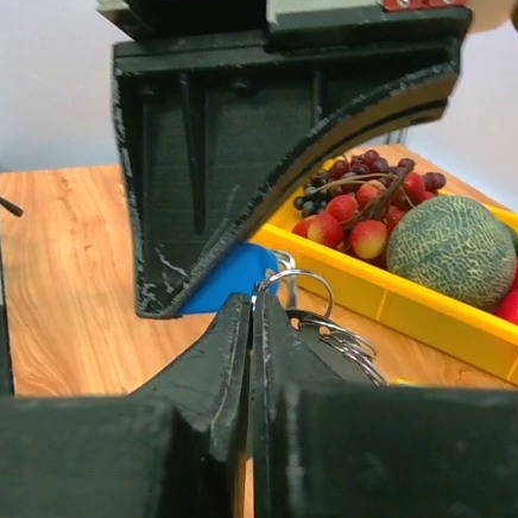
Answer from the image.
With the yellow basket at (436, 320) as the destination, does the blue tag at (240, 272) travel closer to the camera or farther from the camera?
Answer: Farther
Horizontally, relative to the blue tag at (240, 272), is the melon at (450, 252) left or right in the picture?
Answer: Right
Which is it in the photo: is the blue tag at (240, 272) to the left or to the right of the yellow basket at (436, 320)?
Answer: Left
